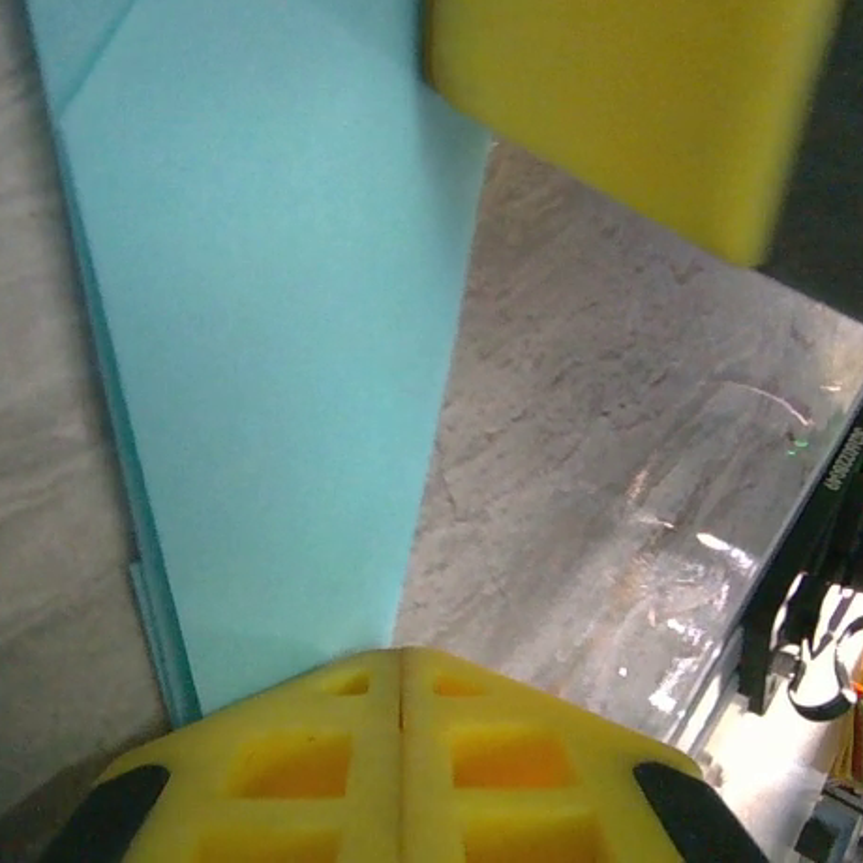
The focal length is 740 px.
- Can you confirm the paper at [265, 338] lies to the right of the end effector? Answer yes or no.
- no
